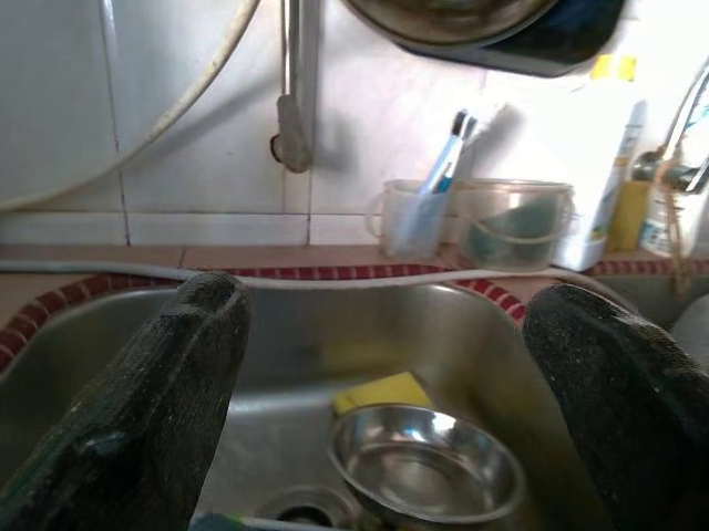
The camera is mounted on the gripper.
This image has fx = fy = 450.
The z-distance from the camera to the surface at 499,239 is 0.446m.
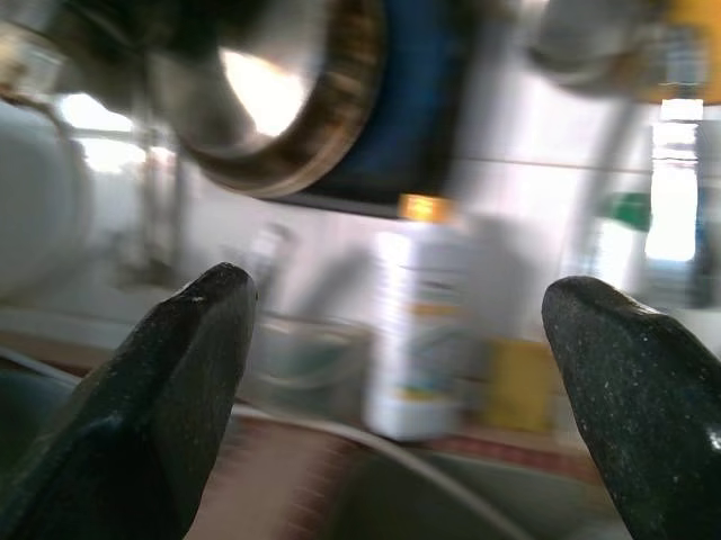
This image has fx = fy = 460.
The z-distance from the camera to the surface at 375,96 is 0.443m.
